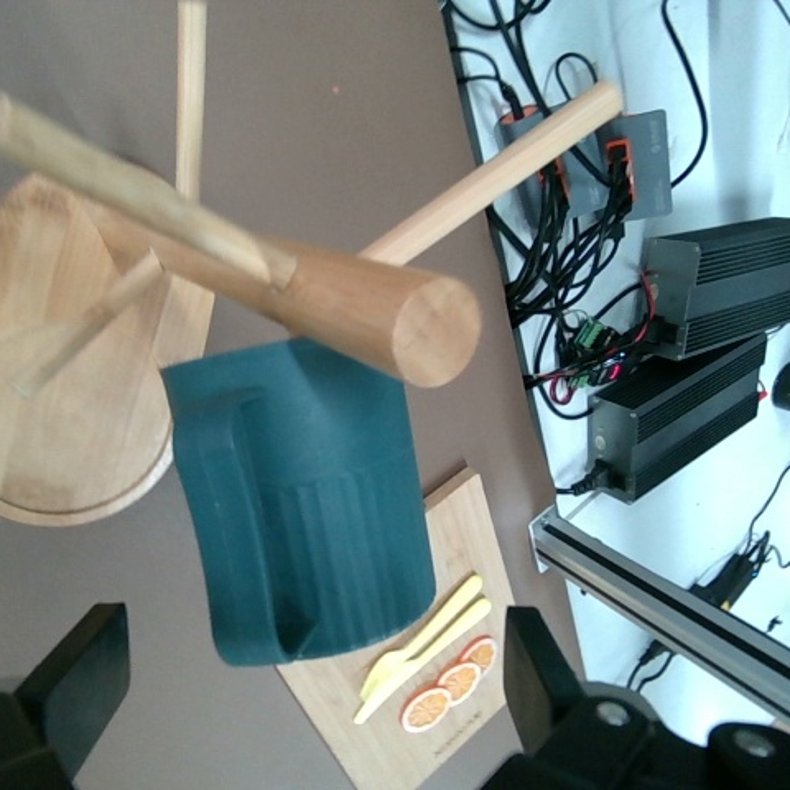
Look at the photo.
<question>how do i move the hand so it points straight at the handle at <15, 132>, left/right and up/down</question>
<answer>Left: 2.1 inches, then up: 4.6 inches</answer>
